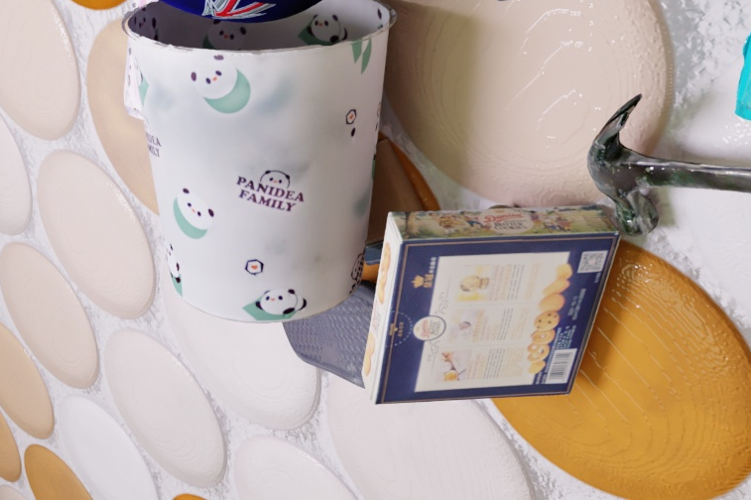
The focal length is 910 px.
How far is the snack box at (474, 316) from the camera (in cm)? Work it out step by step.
Opposite edges: (373, 303), (600, 303)
True span ≈ 18.9 cm
Apparent span = 600 - 373 = 227 px
Depth = focal length × true span / apparent span = 910 × 18.9 / 227 = 75.8 cm
